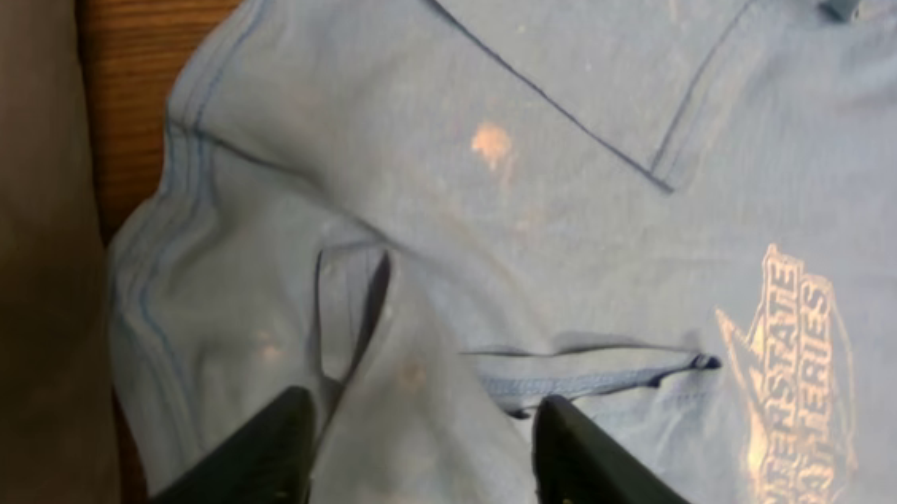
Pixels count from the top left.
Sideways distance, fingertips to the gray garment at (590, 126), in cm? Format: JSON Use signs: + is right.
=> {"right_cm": 5.9}
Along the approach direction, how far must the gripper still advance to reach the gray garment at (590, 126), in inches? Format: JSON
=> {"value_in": 4.4}
